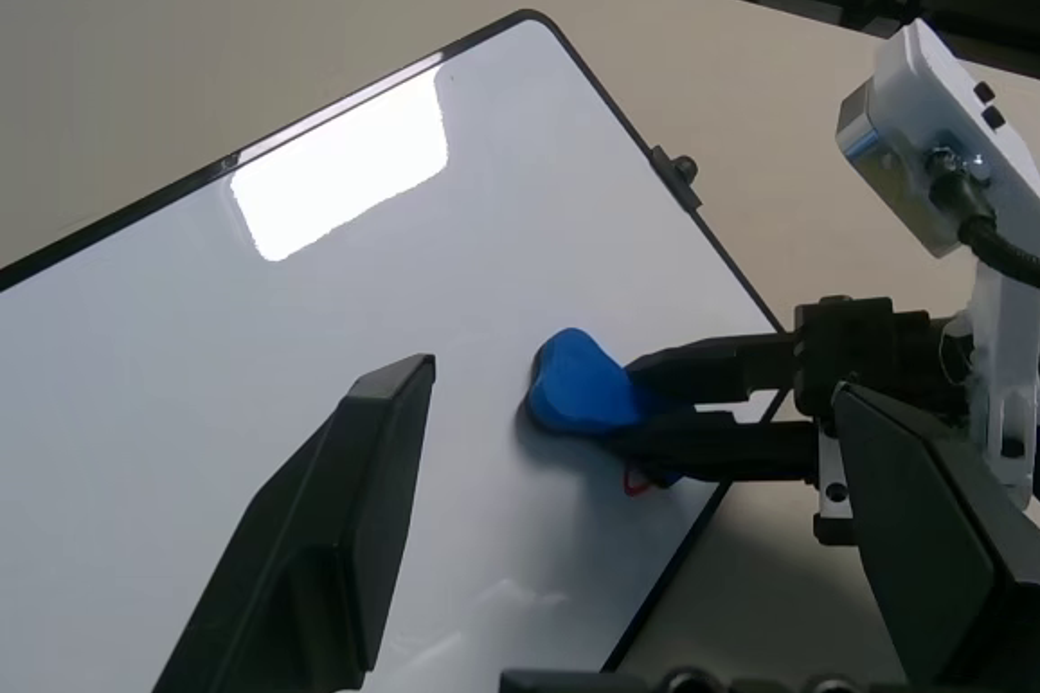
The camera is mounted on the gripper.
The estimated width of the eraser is 4.4 centimetres.
